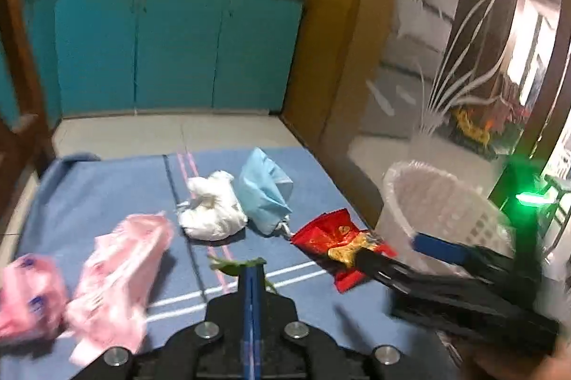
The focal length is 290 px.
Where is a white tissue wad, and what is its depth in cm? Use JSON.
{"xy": [212, 209], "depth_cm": 28.7}
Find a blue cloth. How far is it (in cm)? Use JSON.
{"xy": [109, 198], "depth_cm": 31.8}
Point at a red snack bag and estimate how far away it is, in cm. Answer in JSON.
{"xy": [330, 241], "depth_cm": 28.9}
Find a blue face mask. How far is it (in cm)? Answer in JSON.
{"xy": [267, 193], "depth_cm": 29.0}
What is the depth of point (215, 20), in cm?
122.5
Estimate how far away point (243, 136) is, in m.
1.44
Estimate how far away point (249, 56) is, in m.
1.40
